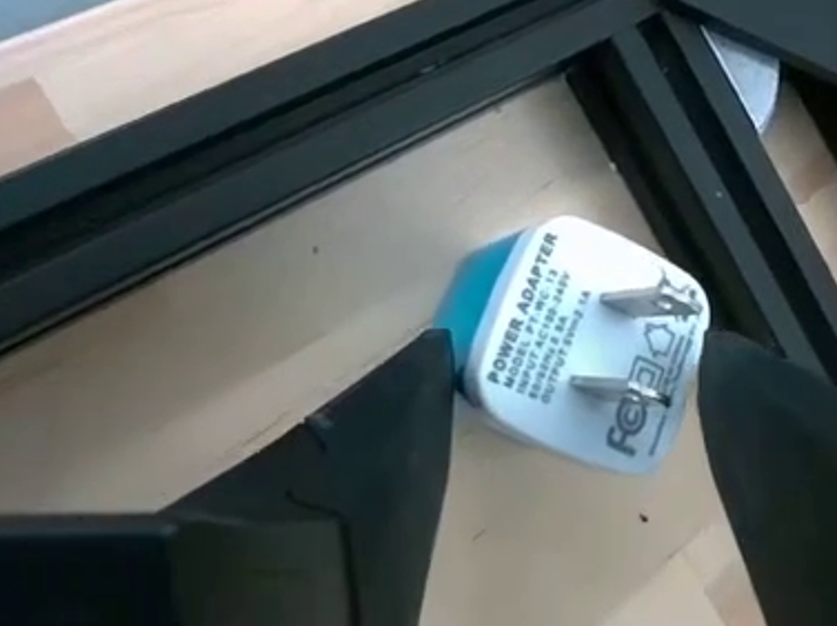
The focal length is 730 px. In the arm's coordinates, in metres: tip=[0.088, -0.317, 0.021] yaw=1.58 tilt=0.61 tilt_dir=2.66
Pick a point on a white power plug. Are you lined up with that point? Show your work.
White power plug: pixel (578, 342)
Going straight down, the gripper lands at: (593, 367)
Offset right in the image ≈ -0.006 m
Offset up in the image ≈ 0.003 m
Image right, in the arm's axes = (cos(yaw), sin(yaw)) = (cos(1.58), sin(1.58)) = (-0.009, 1.000)
Image up, in the arm's axes = (-sin(yaw), cos(yaw)) = (-1.000, -0.009)
Move = offset right * image right + offset up * image up = -0.006 * (-0.009, 1.000) + 0.003 * (-1.000, -0.009) = (-0.003, -0.006) m
Target = tip + move = (0.088, -0.317) + (-0.003, -0.006) = (0.085, -0.323) m
Length of the move = sqrt((-0.003)^2 + (-0.006)^2) = 0.007 m
Lined up (within 0.02 m)? 0.007 < 0.02, so yes
